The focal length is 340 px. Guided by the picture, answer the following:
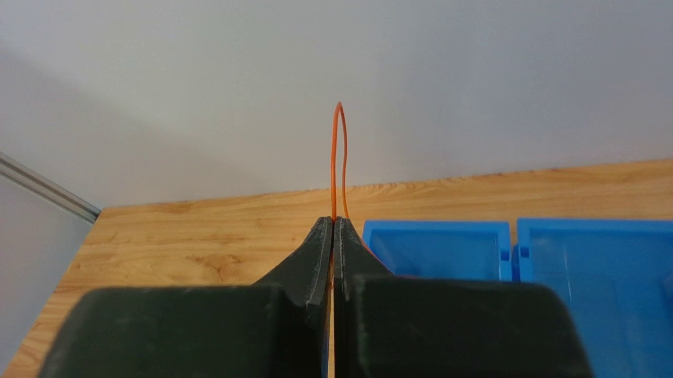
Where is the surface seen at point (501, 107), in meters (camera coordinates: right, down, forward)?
(0.199, -0.094, 0.397)

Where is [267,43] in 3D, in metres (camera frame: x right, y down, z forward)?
(-0.071, -0.160, 0.374)

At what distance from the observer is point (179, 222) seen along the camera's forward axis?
692 millimetres

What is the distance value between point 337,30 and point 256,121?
18.8 cm

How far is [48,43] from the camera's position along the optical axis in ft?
1.379

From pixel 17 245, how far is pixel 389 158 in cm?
78.7

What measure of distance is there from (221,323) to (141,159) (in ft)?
2.216

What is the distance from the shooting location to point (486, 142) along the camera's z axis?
446mm

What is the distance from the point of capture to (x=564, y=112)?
388mm

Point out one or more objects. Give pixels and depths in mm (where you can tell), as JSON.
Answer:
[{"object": "orange cable", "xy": [334, 157]}, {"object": "bins", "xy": [443, 252], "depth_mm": 397}]

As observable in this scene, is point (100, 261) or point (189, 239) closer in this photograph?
point (189, 239)

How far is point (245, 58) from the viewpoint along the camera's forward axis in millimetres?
396

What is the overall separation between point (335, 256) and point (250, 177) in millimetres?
531

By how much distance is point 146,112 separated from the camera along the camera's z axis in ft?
1.651

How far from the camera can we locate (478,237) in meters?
0.352

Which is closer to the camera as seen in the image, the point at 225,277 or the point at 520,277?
the point at 520,277

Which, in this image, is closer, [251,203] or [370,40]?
[370,40]

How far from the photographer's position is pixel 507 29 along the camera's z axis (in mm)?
319
